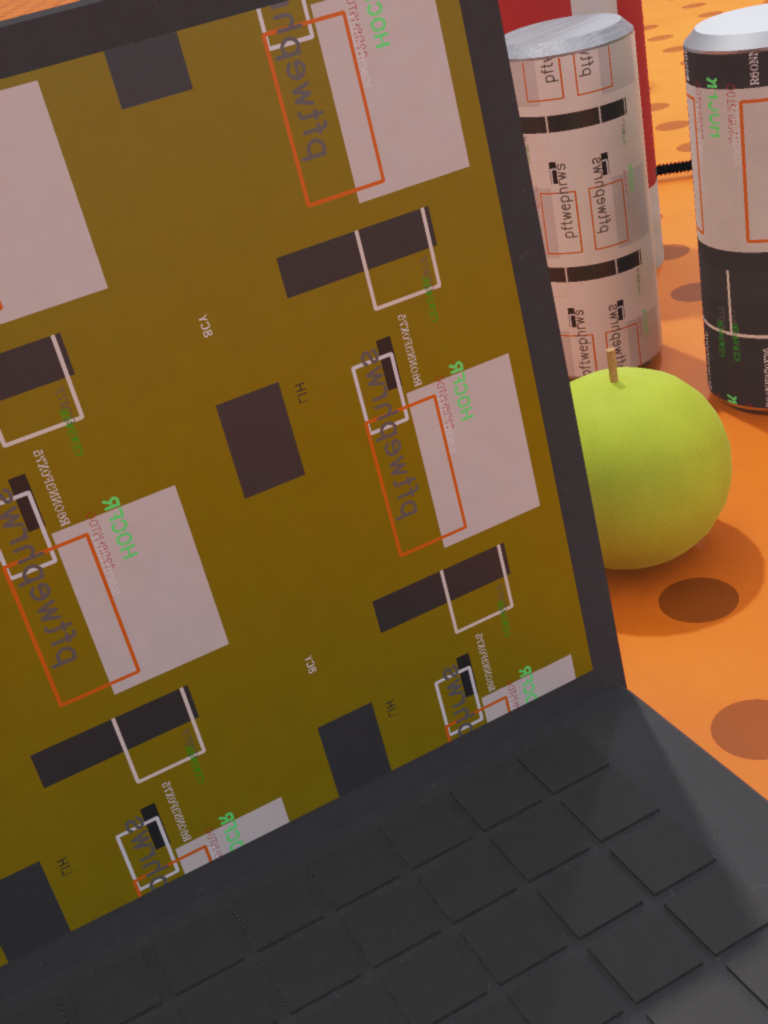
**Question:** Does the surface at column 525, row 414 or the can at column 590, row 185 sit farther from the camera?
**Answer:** can at column 590, row 185

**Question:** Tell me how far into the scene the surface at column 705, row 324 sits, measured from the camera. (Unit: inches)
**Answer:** 17.9

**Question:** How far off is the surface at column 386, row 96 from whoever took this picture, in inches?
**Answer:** 9.7

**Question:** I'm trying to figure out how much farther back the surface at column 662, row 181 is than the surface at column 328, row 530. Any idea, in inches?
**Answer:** 17.7

